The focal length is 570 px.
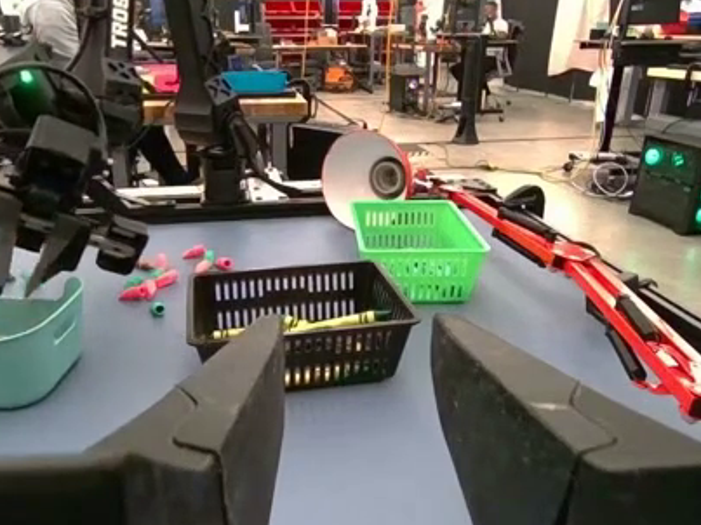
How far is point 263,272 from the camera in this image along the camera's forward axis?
0.450 metres

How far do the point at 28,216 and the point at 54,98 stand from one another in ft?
0.368

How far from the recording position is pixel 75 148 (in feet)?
1.343

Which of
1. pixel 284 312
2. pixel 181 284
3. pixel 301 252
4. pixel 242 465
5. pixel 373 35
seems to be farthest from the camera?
pixel 373 35

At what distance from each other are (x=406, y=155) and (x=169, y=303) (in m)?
0.367

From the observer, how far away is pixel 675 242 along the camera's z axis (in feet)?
10.440

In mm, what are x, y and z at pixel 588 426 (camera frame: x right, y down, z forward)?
(27, 19, 66)

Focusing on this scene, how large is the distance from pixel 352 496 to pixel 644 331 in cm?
20.0

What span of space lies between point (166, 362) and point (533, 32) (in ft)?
15.842

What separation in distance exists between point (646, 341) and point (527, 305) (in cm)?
18.5

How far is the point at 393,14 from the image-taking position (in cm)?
435.1

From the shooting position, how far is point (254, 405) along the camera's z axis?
7.3 cm

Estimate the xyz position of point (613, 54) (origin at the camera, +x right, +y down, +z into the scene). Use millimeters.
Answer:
(1633, -1302, 3661)

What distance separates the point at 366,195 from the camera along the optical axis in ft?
2.434

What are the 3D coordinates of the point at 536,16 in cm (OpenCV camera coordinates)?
(144.2, -192.5, 452.0)

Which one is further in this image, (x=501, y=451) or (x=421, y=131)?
(x=421, y=131)

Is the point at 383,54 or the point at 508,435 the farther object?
the point at 383,54

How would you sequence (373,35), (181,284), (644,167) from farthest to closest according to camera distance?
1. (373,35)
2. (644,167)
3. (181,284)

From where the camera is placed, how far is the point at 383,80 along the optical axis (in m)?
4.565

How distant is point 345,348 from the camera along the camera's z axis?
1.265ft

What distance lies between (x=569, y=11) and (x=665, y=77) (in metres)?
1.035

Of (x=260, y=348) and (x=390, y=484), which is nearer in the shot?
(x=260, y=348)

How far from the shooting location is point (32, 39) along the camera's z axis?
462mm
